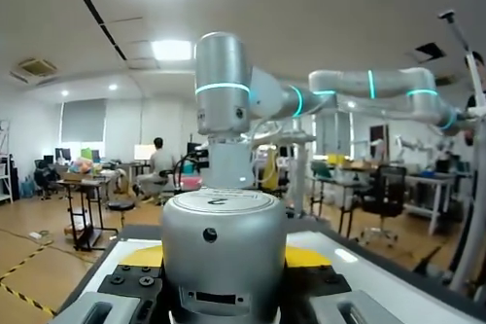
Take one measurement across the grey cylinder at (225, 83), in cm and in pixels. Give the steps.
Actual size ~ 9.7 cm
Opposite edges: (195, 83), (250, 83)
Size in pixels = 250 - 195 = 55 px
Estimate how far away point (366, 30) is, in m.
1.867
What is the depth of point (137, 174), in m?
4.442
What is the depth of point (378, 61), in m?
2.597
